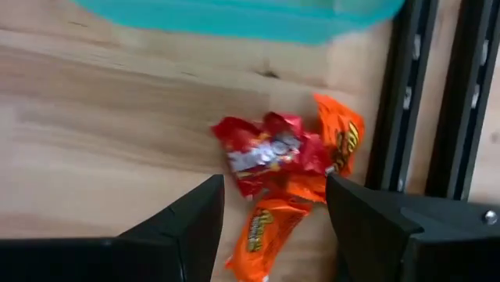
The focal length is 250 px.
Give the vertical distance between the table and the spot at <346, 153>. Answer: Its height is 0.9 inches.
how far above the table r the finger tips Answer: I'd estimate 3.4 inches.
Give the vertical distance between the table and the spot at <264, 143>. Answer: Its height is 0.9 inches.
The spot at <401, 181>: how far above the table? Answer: Its height is 0.8 inches.
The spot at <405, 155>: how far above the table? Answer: Its height is 0.7 inches.
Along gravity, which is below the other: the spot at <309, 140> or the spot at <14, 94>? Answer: It's the spot at <14, 94>.
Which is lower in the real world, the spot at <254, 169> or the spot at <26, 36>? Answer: The spot at <26, 36> is lower.
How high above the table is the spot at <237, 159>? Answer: It's 0.7 inches up.
